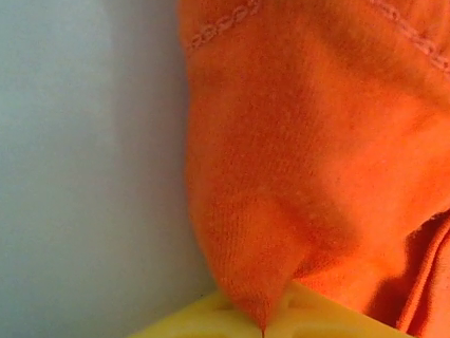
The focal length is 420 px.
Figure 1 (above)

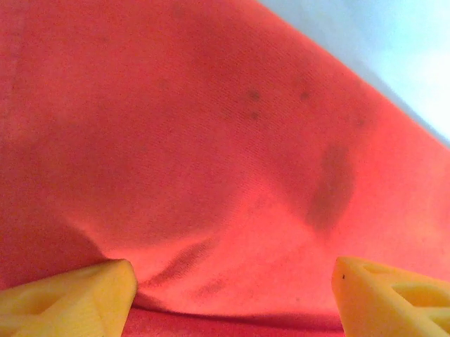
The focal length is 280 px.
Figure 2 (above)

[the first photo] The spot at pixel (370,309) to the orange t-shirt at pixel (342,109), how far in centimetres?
approx. 6.6 cm
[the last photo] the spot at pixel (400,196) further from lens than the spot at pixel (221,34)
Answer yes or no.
yes
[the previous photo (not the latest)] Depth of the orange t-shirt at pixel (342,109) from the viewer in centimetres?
approx. 6.4 cm
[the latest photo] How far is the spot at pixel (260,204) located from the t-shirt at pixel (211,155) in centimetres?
approx. 2.5 cm
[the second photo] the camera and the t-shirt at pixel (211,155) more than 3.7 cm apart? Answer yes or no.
yes
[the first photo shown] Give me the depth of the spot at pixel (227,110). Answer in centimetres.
approx. 6.4 cm
